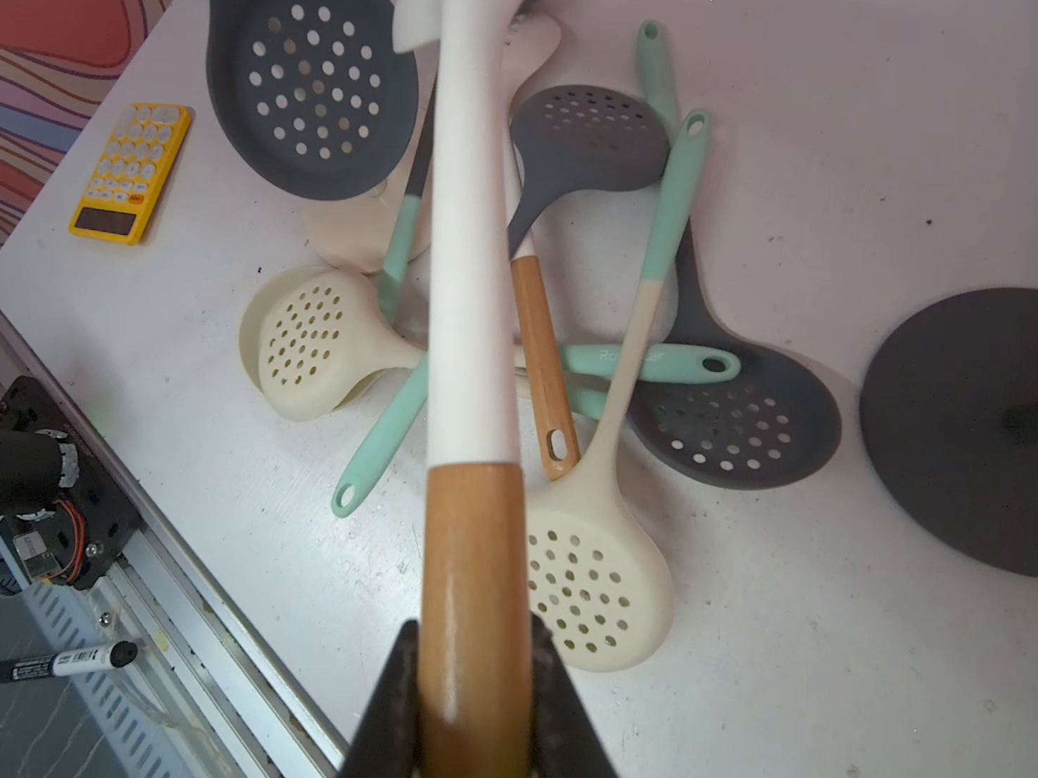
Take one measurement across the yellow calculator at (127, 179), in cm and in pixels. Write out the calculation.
Real size: about 13.9 cm
Opposite edges: (102, 239), (160, 103)
Apparent size = sqrt((160 - 102)^2 + (239 - 103)^2) = 148 px
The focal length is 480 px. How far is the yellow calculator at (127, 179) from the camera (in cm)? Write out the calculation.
Depth = focal length * real size / apparent size = 480 * 13.9 / 148 = 45.1 cm
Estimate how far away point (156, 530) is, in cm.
38.2
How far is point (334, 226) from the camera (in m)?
0.395
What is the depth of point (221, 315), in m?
0.409
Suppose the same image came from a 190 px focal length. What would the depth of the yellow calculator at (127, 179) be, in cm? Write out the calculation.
Depth = focal length * real size / apparent size = 190 * 13.9 / 148 = 17.8 cm
